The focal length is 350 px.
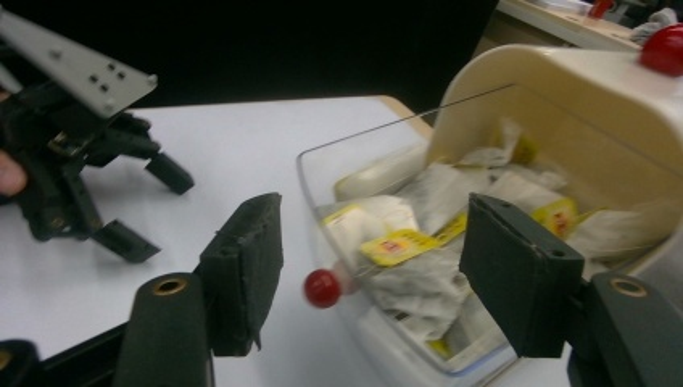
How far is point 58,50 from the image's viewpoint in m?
0.20

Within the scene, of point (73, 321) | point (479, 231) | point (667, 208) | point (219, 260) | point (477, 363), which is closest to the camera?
point (219, 260)

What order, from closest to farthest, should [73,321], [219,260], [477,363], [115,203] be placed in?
[219,260] < [477,363] < [73,321] < [115,203]

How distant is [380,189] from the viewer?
207mm

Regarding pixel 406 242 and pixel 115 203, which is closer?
pixel 406 242

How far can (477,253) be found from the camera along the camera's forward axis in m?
0.09

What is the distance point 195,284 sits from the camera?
65 millimetres

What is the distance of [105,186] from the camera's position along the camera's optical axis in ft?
1.04

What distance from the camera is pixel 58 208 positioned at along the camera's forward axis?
8.63 inches

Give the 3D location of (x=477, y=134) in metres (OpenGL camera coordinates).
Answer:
(0.089, 0.038, -0.227)

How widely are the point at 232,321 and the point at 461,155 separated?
7.73 inches

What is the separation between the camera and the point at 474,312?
153 mm

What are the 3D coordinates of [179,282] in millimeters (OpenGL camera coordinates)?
(-30, -17, -66)

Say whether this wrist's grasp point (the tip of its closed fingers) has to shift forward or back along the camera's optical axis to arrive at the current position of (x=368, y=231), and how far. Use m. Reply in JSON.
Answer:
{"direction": "forward", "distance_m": 0.070}

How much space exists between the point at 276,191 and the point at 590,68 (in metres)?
0.28

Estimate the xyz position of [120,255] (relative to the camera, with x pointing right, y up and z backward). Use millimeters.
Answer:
(-159, -45, -251)

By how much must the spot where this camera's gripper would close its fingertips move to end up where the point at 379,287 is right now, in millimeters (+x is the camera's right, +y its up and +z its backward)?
(8, -34, -39)

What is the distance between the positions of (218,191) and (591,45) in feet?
5.05

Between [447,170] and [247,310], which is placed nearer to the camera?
[247,310]

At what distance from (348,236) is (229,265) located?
0.12 meters

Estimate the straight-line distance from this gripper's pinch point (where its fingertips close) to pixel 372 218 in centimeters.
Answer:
7.5

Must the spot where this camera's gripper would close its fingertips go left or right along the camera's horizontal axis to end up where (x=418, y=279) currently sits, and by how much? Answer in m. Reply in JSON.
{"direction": "right", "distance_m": 0.024}

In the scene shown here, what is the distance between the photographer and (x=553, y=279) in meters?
0.07

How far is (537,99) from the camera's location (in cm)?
20.9

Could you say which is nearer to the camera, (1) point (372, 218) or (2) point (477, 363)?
(2) point (477, 363)

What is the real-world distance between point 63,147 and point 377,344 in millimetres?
234

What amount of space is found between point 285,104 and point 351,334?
1.152 feet
